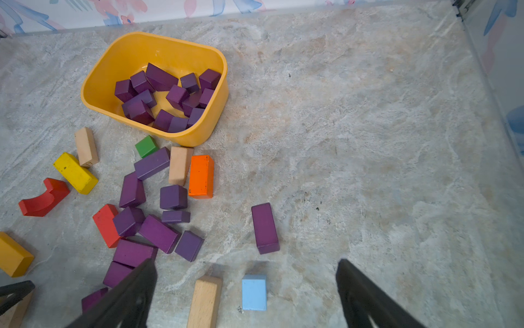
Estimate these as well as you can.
- How long is the purple brick near (164, 237) in reality?
A. 3 cm
B. 13 cm
C. 6 cm
D. 1 cm
- C
- Find the true width of the light blue cube.
A. 3 cm
B. 2 cm
- A
- How far from the camera would you say the purple brick near (164, 237) is?
A. 56 cm
B. 29 cm
- B
- Ranking the orange block near (202, 164) and the light blue cube by distance from the camera, which comes out farther?
A. the light blue cube
B. the orange block
- B
